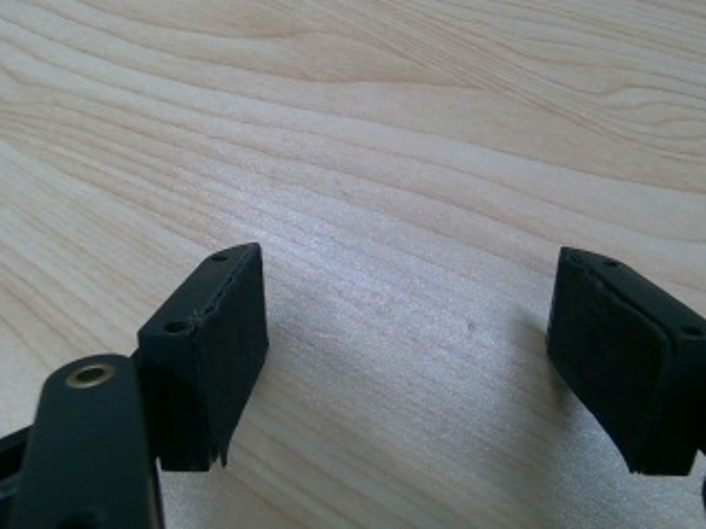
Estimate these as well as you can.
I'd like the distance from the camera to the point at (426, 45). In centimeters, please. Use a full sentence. The z-distance from the camera to the point at (426, 45) is 15.4 cm.
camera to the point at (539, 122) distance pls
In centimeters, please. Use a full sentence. The distance between the lens and the point at (539, 122) is 13.7 cm.
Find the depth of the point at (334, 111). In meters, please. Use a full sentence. From where the picture was taken, the point at (334, 111) is about 0.140 m away.
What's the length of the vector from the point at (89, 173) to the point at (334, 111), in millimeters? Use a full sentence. Measured in 3D, the distance from the point at (89, 173) to the point at (334, 111) is 69 mm.
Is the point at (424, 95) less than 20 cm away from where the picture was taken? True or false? true
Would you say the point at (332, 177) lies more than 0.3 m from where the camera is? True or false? false
